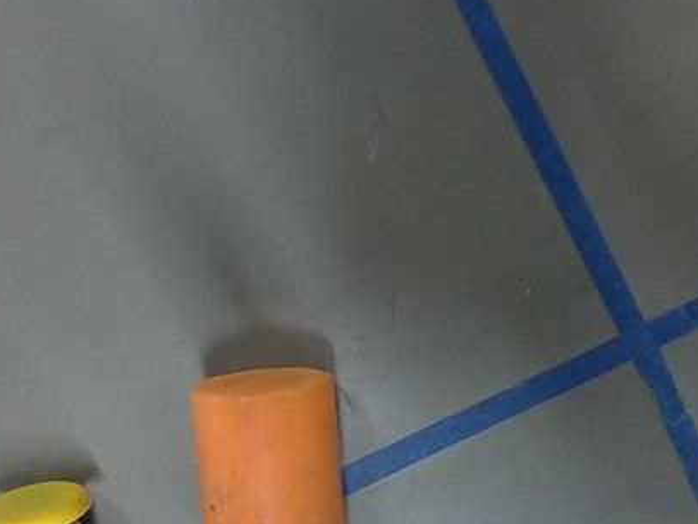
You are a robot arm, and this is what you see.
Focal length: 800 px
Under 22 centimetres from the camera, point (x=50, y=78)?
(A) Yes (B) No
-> (B)
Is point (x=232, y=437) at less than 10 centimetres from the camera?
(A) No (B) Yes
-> (A)
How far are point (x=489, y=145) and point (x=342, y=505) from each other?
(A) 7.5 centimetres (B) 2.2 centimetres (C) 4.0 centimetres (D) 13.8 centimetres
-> (D)
